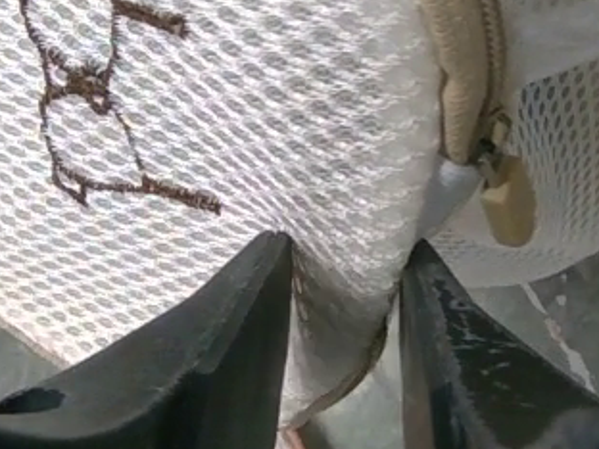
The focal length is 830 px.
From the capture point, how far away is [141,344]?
0.316ft

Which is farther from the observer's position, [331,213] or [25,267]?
[25,267]

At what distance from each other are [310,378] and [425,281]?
4.3cm

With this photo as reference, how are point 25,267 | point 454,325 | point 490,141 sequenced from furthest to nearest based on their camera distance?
point 25,267
point 490,141
point 454,325

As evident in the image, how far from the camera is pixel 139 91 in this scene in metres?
0.138

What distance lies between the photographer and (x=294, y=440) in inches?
14.09

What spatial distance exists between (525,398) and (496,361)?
0.011m

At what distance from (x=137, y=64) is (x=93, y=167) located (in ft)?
0.080

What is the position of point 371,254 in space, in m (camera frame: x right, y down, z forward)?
(0.012, 0.004, 0.132)

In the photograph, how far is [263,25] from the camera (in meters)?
0.121

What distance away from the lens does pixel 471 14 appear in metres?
0.110

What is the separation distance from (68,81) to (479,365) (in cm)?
9.0

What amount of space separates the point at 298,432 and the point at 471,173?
271 mm

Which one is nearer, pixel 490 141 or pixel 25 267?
pixel 490 141

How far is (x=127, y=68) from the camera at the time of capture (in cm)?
13.7

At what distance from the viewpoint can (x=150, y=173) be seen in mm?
146

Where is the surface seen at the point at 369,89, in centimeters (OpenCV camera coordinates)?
(1.0, -1.9, 11.6)

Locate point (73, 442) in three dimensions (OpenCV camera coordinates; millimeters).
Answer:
(-13, 13, 52)

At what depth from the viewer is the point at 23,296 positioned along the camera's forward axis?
0.175 metres

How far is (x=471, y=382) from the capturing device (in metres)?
0.082

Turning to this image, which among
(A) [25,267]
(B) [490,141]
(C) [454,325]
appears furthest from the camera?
(A) [25,267]

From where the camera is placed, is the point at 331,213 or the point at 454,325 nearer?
the point at 454,325

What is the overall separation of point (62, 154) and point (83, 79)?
1.7 centimetres
